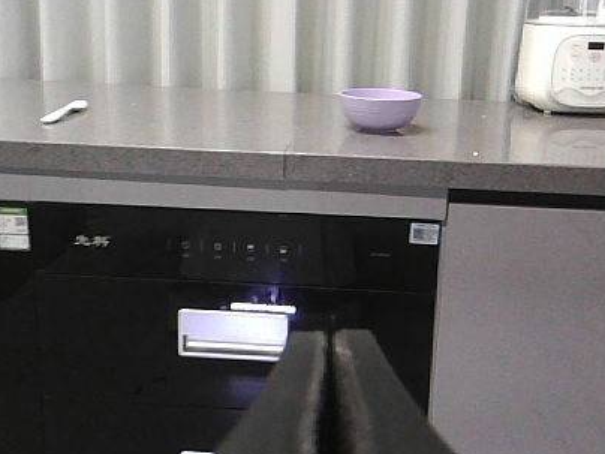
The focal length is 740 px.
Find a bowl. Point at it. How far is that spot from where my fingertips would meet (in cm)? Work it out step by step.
Where the fingertips would meet: pixel (333, 384), depth ≈ 12.0 cm
Bowl: pixel (373, 110), depth ≈ 112.1 cm
Forward = object depth - fingertip depth = 112.1 - 12.0 = 100.1 cm
Right of the fingertips ≈ 6.2 cm
Down from the fingertips ≈ -16.5 cm
Straight-line distance = √(forward² + right² + down²) = √(100.1² + 6.2² + (-16.5)²) = 101.6 cm
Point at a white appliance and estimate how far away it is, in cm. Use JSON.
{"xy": [580, 29], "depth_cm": 134.0}
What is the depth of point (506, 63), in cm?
157.4
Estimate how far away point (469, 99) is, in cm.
160.6
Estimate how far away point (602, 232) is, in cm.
100.2
